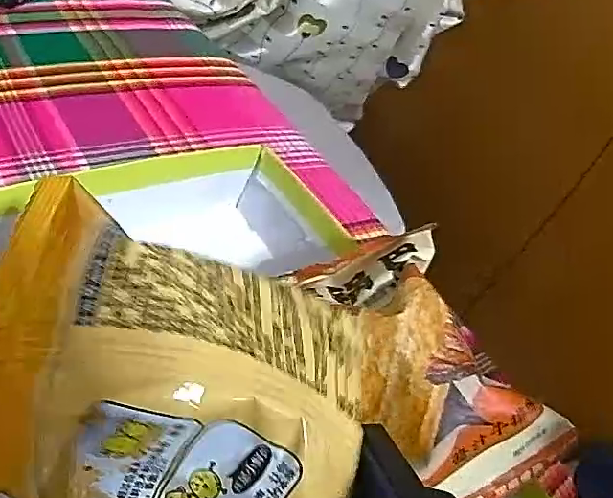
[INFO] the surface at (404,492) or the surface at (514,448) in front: the surface at (404,492)
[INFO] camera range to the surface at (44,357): 83 mm
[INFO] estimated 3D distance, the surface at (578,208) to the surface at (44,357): 853 mm
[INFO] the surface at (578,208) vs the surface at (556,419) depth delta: 648 mm
